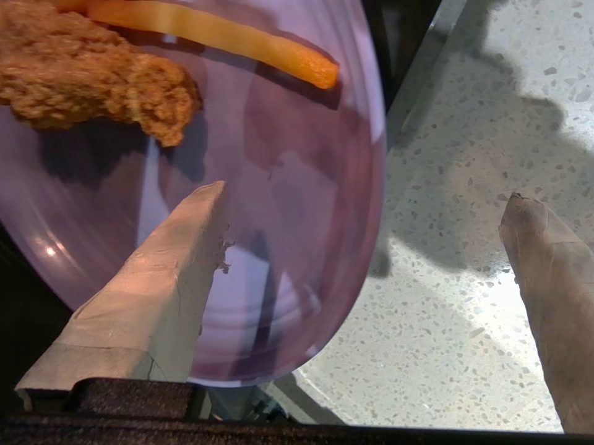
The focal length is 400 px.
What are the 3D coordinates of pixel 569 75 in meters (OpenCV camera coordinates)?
(0.098, -0.053, 0.135)

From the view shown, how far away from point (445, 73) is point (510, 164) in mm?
45

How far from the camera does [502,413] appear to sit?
20.1cm

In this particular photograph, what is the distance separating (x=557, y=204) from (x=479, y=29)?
7.5 cm

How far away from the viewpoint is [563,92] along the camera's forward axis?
13.8cm

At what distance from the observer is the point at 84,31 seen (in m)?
0.14

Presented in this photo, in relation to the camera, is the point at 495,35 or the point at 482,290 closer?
the point at 495,35

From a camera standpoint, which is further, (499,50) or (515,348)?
(515,348)

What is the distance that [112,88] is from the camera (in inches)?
5.44

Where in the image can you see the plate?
[302, 185]

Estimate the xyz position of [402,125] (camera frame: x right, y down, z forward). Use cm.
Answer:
(4.6, -4.2, 17.1)

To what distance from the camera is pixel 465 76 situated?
0.501ft

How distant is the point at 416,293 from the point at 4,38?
7.59 inches

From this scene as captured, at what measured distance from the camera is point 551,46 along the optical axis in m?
0.14

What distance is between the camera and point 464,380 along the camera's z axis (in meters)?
0.20

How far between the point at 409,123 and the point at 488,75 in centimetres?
3.6

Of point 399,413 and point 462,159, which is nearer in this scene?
point 462,159

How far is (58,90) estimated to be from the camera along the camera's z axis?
13.8cm
